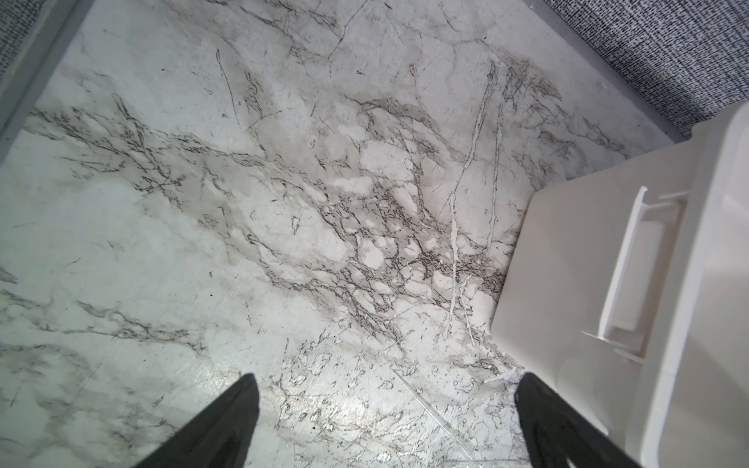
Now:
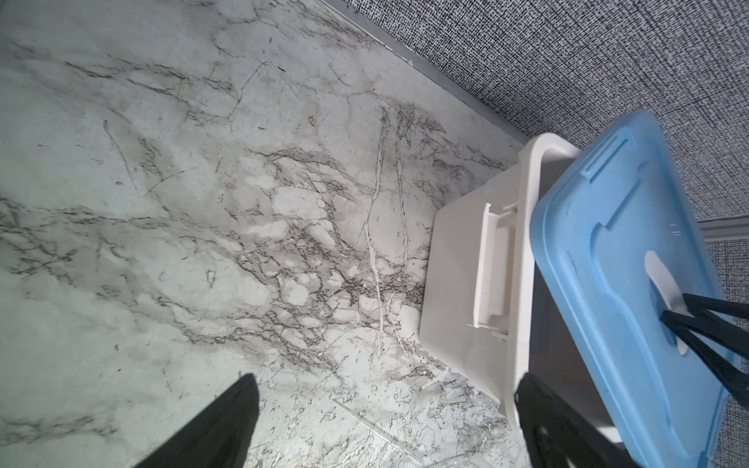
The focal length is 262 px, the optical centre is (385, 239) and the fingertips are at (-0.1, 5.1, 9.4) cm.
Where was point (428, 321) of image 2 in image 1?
[503, 314]
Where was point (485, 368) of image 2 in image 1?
[590, 387]
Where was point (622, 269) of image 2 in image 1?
out of view
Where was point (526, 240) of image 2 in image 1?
[697, 242]
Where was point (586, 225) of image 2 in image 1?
out of view
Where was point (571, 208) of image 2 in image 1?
out of view
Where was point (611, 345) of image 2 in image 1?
out of view
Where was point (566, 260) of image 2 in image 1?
out of view
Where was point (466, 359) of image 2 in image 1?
[560, 369]
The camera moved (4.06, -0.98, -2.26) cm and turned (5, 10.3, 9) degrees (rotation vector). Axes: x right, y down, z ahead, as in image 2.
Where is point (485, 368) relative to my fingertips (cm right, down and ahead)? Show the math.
In image 1: (590, 387)
Lens distortion: small
With the camera's turn undone = (590, 387) rotated by (-5, -10.3, -9) degrees = (550, 370)
Shift in x = 550 - 485 = 65 px
Pixels from centre = 550 - 385 = 165 px
Depth = (focal length * move right - pixels from centre * move ahead) / shift = (262 * 4.06 - 165 * (-2.26)) / 65 = (1063.72 - (-372.9)) / 65 = 1436.62 / 65 = 22.1 cm
Right of the camera: about 8.3 cm
Down from the camera: about 10.1 cm
Offset = (right, down, depth) - fingertips = (8.3, 10.1, 22.1) - (-0.1, 5.1, 9.4) = (8.4, 5.0, 12.7) cm
If I closed now, would that point be between the fingertips? no
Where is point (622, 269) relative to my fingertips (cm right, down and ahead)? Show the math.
In image 1: out of view, so can't triangulate
Estimated depth: about 22.8 cm
Right of the camera: about 20.6 cm
Down from the camera: about 2.4 cm
Offset = (right, down, depth) - fingertips = (20.6, 2.4, 22.8) - (-0.1, 5.1, 9.4) = (20.7, -2.7, 13.4) cm
If I closed now, would that point be between the fingertips? no
